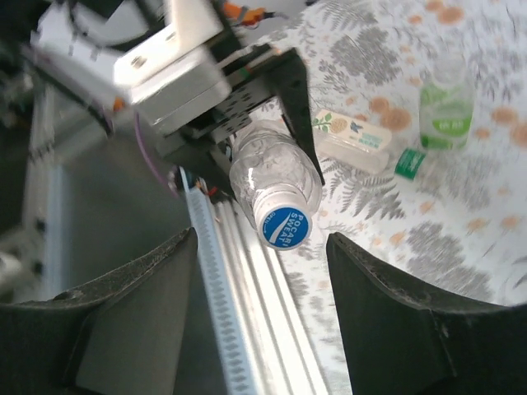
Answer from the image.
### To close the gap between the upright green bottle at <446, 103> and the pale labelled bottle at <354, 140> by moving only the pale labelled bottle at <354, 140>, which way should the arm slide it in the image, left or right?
right

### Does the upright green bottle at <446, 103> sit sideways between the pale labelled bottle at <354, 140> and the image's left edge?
no

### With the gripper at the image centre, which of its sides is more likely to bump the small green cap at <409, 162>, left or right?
right

